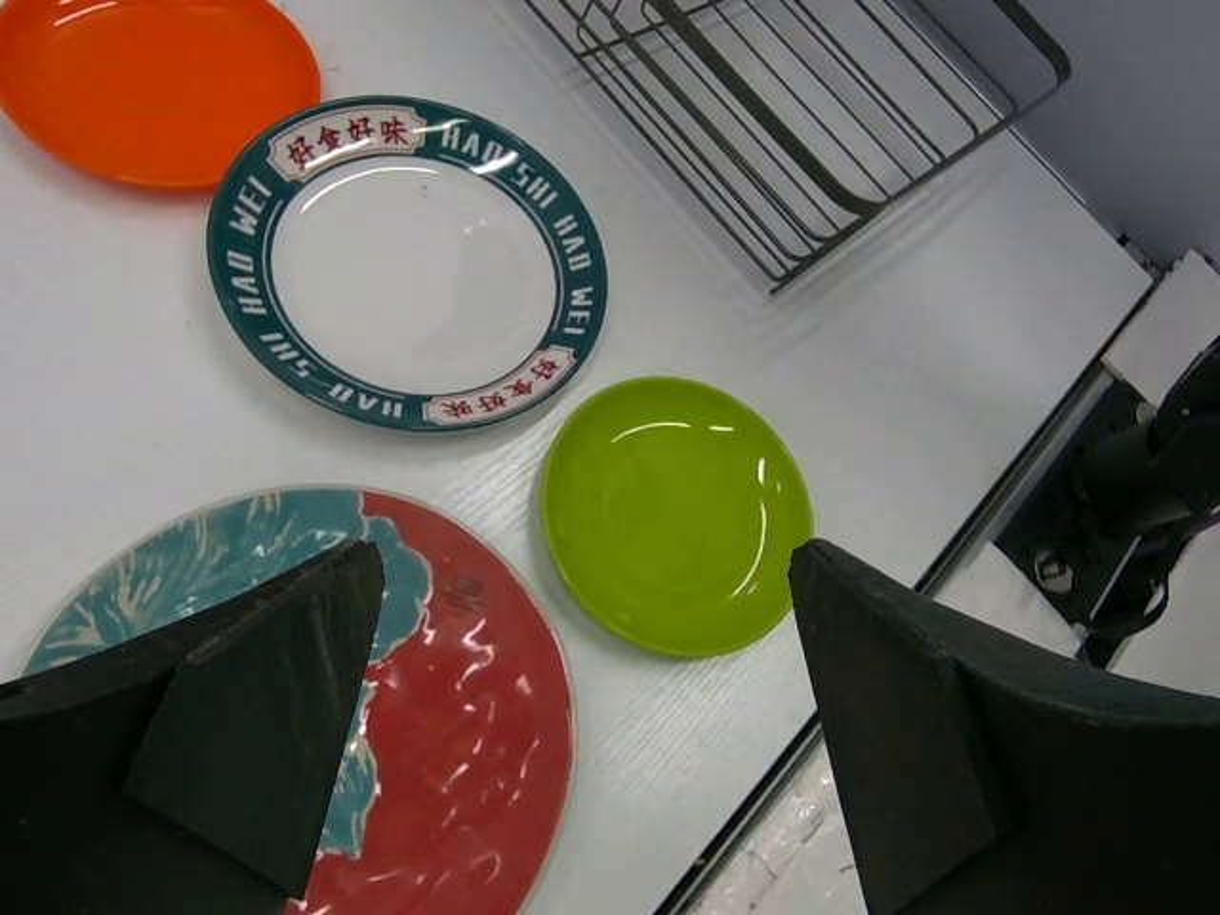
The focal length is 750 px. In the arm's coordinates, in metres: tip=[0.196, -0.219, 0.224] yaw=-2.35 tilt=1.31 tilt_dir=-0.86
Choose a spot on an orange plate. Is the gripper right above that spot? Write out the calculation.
Orange plate: at (145, 94)
Spot straight below the gripper: (470, 682)
Offset right in the image ≈ -0.189 m
Offset up in the image ≈ 0.287 m
Image right, in the arm's axes = (cos(yaw), sin(yaw)) = (cos(-2.35), sin(-2.35)) = (-0.703, -0.711)
Image up, in the arm's axes = (-sin(yaw), cos(yaw)) = (0.711, -0.703)
Move = offset right × image right + offset up × image up = -0.189 × (-0.703, -0.711) + 0.287 × (0.711, -0.703) = (0.337, -0.067) m
New position = tip + move = (0.196, -0.219) + (0.337, -0.067) = (0.533, -0.286) m
Length of the move = √(0.337² + (-0.067)²) = 0.344 m
Lined up (within 0.02 m)? 0.344 ≥ 0.02, so no
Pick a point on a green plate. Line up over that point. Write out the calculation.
Green plate: at (675, 496)
Spot straight below the gripper: (470, 682)
Offset right in the image ≈ 0.101 m
Offset up in the image ≈ 0.100 m
Image right, in the arm's axes = (cos(yaw), sin(yaw)) = (cos(-2.35), sin(-2.35)) = (-0.703, -0.711)
Image up, in the arm's axes = (-sin(yaw), cos(yaw)) = (0.711, -0.703)
Move = offset right × image right + offset up × image up = 0.101 × (-0.703, -0.711) + 0.100 × (0.711, -0.703) = (0.000, -0.142) m
New position = tip + move = (0.196, -0.219) + (0.000, -0.142) = (0.196, -0.361) m
Length of the move = √(0.000² + (-0.142)²) = 0.142 m
Already lined up (within 0.02 m)? 0.142 ≥ 0.02, so no
